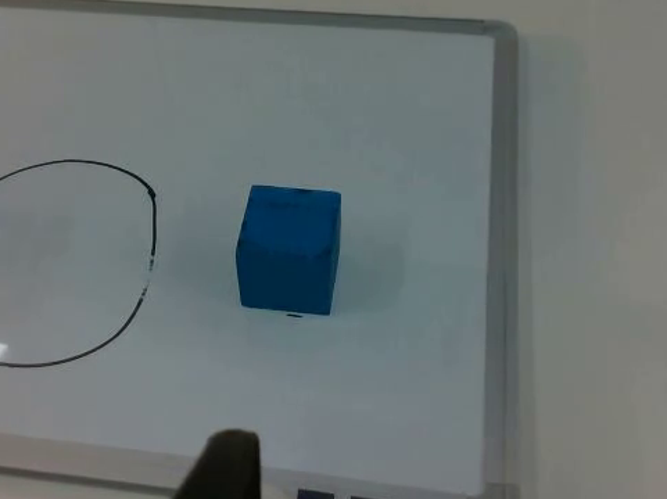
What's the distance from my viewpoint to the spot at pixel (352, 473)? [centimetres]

Roughly 40.9 centimetres.

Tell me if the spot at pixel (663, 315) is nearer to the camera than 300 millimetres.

Nope.

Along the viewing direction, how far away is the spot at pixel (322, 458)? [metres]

Roughly 0.414 metres.

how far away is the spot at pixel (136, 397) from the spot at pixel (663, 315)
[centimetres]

Roughly 28.9 centimetres.

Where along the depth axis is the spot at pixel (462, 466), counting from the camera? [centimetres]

Roughly 41.2 centimetres.

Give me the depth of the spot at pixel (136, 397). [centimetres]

Roughly 43.8 centimetres.

